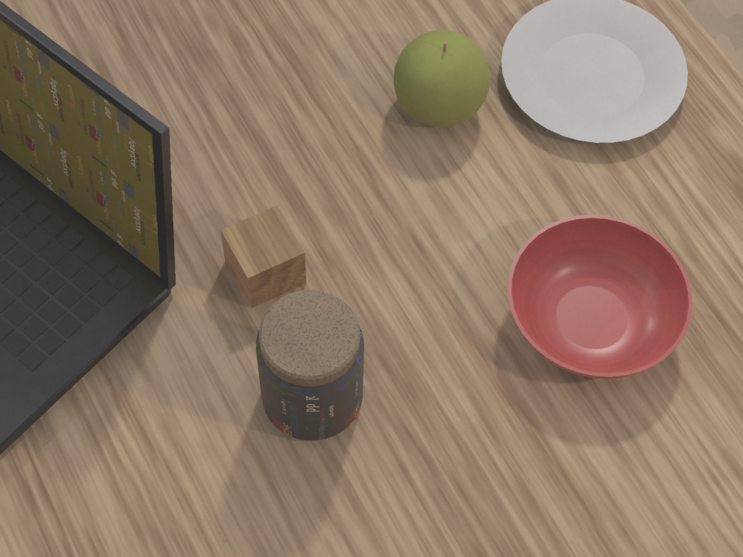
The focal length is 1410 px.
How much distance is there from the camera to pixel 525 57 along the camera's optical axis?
1.263 m

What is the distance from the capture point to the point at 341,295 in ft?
3.782

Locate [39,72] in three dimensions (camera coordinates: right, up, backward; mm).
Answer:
(-247, 153, -1048)

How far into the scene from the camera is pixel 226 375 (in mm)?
1115

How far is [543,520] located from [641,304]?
20.3 centimetres

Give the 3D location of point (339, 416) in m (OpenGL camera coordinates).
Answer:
(-0.024, -0.104, -1.060)

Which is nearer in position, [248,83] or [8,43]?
[8,43]

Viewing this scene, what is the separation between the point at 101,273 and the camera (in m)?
1.144

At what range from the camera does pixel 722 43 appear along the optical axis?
2.282m

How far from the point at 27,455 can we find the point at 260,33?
44.4 centimetres

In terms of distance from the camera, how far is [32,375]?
1099mm

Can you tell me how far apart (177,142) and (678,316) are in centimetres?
45.1

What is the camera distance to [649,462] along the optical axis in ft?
3.562

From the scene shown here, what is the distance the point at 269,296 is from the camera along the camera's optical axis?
114.4 cm

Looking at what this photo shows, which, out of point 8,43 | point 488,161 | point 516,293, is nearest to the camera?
point 8,43

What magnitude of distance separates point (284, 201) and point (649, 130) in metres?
0.322

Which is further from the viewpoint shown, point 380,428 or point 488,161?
point 488,161
